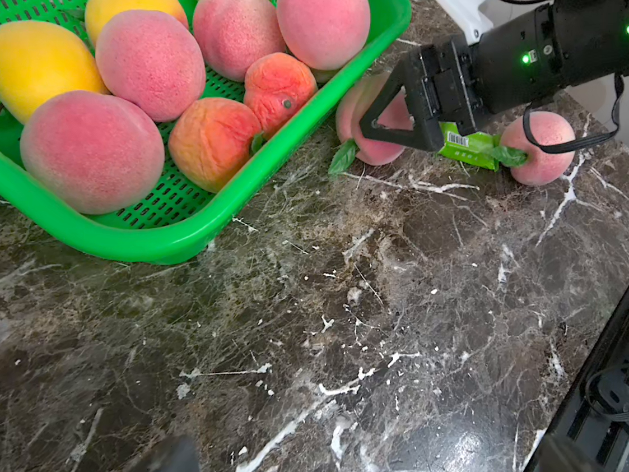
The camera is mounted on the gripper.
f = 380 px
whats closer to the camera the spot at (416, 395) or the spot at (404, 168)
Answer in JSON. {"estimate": "spot at (416, 395)"}
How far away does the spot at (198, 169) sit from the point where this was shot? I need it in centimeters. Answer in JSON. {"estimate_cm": 30.9}
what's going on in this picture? a black robot gripper is at a peach on a dark stone countertop, next to a green plastic basket of peaches and yellow fruit, with a small green packet and another peach nearby.
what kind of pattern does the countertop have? marbled, with white veins
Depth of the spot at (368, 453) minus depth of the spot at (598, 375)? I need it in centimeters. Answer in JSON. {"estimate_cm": -4.4}
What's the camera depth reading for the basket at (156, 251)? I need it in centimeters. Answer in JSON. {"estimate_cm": 22.1}
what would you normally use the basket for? it's normally used for holding or draining fruit and vegetables.
